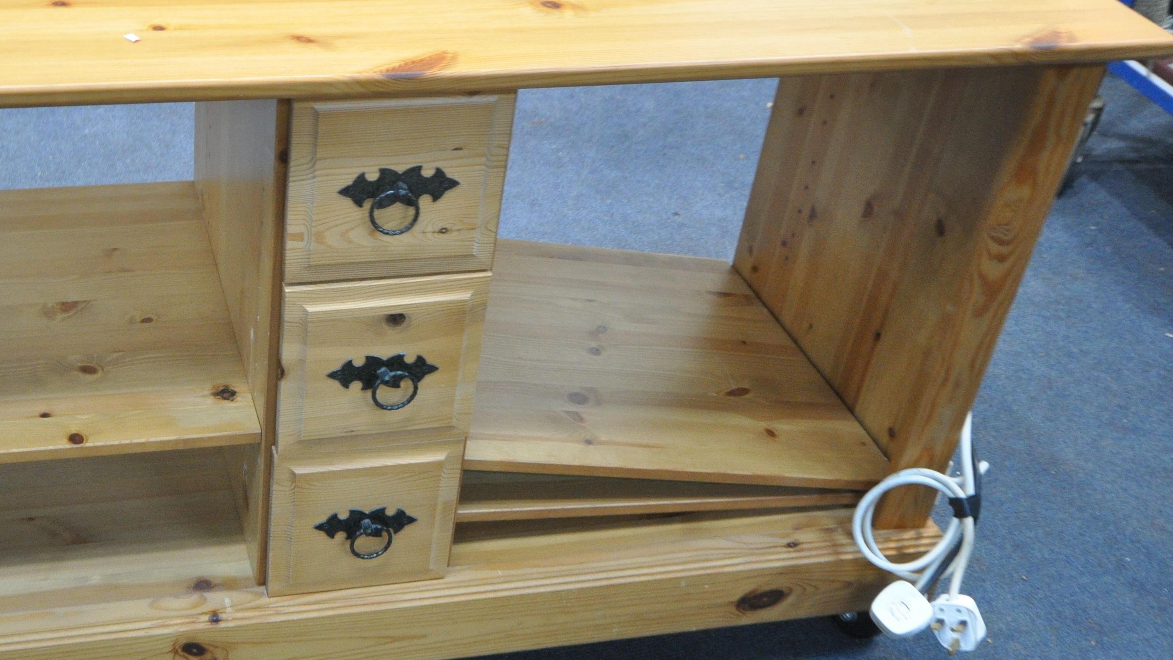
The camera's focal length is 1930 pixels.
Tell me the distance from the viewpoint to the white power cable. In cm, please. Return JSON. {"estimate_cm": 161}
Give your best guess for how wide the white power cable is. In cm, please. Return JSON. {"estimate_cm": 9}
